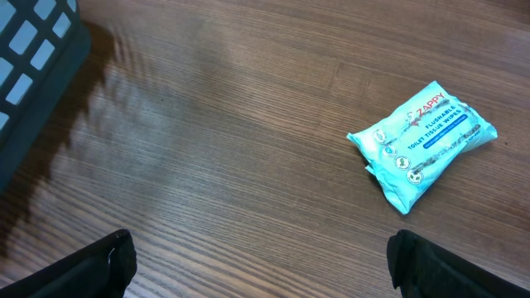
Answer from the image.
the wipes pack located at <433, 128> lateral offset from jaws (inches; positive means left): -6.0
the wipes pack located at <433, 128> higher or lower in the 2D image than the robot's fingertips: higher
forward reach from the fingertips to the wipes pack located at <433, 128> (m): 0.156
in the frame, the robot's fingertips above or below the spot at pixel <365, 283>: above
